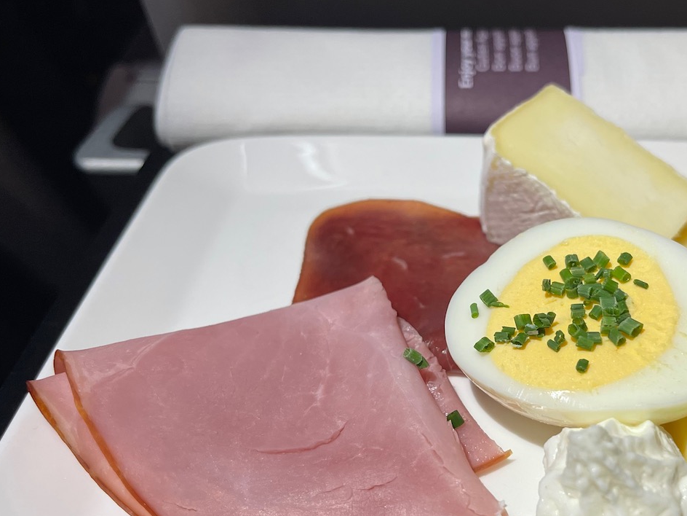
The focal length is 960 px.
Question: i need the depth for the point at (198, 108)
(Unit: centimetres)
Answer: I'd estimate 24.4 centimetres.

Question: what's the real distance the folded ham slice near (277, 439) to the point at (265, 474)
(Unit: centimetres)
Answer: Roughly 0.7 centimetres.

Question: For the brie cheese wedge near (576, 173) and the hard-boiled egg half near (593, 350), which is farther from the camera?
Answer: I think the brie cheese wedge.

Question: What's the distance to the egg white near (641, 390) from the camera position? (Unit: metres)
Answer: Maybe 0.165 metres.

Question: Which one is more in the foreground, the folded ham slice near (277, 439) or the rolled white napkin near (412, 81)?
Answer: The folded ham slice.

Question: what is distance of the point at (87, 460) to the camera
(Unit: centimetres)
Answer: Estimated at 16.8 centimetres.

